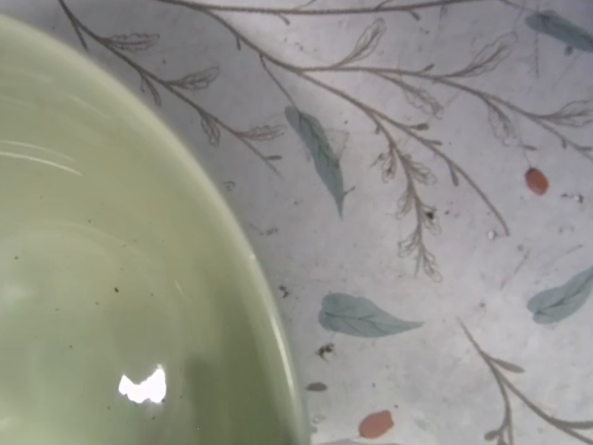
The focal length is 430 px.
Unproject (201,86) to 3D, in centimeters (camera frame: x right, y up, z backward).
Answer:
(-3.1, 3.9, -13.8)

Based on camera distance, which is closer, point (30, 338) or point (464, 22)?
point (30, 338)

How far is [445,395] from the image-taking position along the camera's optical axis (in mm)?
140

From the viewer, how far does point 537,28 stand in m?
0.146

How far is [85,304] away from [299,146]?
0.270 feet

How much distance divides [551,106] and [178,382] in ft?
0.450

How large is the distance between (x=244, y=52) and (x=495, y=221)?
9.1cm

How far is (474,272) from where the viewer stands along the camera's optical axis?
0.465 feet

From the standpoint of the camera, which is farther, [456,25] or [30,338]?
[456,25]

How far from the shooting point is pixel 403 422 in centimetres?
13.8

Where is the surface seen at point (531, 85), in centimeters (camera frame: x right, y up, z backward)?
(6.7, 3.6, -14.5)

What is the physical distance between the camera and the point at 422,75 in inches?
5.63

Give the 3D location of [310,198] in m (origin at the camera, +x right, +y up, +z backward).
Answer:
(0.003, 0.006, -0.139)

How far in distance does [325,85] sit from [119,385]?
4.33 inches

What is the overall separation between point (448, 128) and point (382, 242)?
0.122ft

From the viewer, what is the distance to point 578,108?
14.6 cm

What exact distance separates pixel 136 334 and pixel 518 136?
0.130m

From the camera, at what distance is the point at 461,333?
141mm

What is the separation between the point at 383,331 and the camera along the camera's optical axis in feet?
0.456

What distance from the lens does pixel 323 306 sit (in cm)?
13.8
